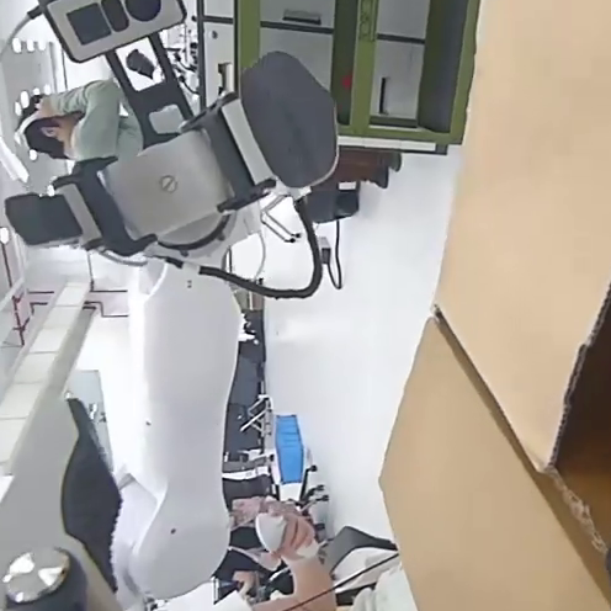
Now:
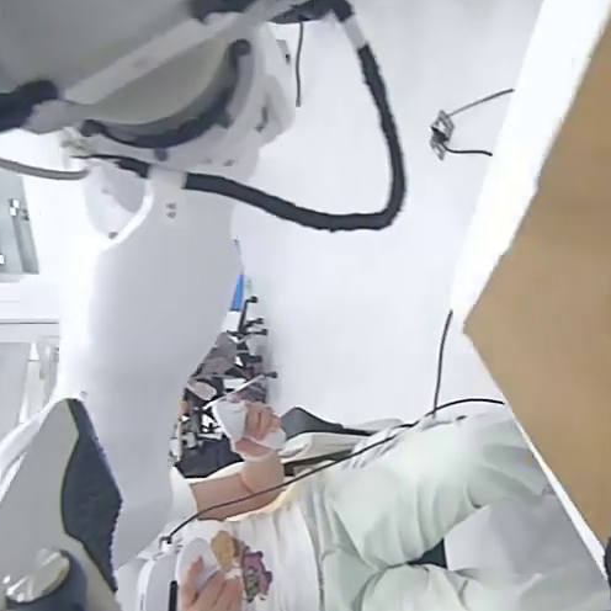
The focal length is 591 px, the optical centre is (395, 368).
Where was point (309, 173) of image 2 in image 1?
[353, 343]
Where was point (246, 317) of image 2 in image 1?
[308, 485]
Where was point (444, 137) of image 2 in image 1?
hidden
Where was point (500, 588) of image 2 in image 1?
out of view
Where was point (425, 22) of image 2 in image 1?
[435, 203]
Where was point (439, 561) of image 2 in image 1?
out of view
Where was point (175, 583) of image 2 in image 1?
out of view
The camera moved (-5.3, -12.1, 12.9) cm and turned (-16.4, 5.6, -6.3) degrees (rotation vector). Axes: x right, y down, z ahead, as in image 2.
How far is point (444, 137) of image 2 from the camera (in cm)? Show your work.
Match in image 1: hidden, so can't triangulate
Depth by eye ≈ 178.8 cm
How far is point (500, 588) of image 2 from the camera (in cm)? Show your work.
Match in image 1: out of view, so can't triangulate
Depth by eye ≈ 73.1 cm
